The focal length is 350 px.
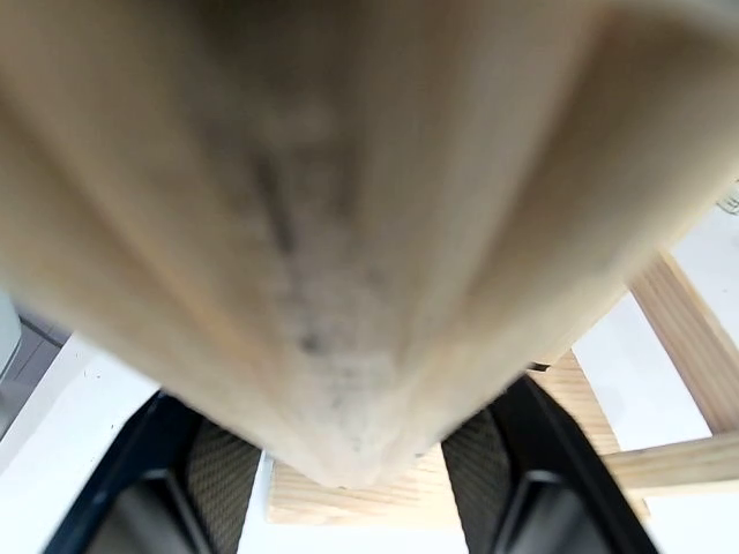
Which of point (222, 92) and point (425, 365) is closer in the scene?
point (222, 92)

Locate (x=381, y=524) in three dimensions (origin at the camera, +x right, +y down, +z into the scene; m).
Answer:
(0.014, 0.135, 0.208)

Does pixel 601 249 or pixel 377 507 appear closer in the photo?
pixel 601 249

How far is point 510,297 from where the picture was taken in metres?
0.064

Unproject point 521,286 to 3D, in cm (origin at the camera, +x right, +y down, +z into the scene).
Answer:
(3.0, -0.2, 6.4)

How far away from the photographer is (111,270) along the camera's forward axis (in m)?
0.060

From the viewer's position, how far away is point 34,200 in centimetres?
6.2

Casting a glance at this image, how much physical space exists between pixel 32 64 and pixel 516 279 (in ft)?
0.281

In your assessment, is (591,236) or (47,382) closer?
(591,236)

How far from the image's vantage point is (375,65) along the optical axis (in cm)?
3.5

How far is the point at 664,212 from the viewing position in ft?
0.210

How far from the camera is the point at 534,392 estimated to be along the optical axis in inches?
2.60

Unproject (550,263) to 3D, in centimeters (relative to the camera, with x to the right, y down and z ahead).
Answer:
(3.3, -0.6, 6.1)

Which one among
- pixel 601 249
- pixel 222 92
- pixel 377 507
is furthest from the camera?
pixel 377 507

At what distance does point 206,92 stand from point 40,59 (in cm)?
3.7

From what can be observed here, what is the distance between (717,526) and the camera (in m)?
0.237

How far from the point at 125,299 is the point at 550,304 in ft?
0.258

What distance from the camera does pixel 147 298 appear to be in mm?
61

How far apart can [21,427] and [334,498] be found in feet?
0.680

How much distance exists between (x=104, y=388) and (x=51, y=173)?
240 millimetres

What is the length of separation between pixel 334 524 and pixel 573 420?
0.614ft

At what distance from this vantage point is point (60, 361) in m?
0.256

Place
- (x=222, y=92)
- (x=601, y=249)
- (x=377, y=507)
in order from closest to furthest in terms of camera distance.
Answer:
(x=222, y=92)
(x=601, y=249)
(x=377, y=507)
